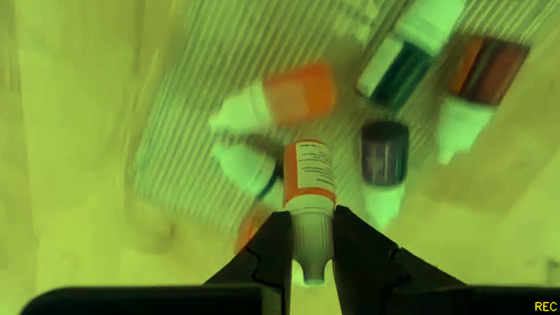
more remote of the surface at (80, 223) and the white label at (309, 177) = surface at (80, 223)
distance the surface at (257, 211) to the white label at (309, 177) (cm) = 5.1
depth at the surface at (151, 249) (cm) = 15.9
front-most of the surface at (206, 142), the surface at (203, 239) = surface at (206, 142)
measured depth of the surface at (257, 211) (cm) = 14.6
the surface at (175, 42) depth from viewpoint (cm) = 11.4
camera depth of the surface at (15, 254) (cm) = 16.2
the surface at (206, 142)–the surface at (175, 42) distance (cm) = 3.9
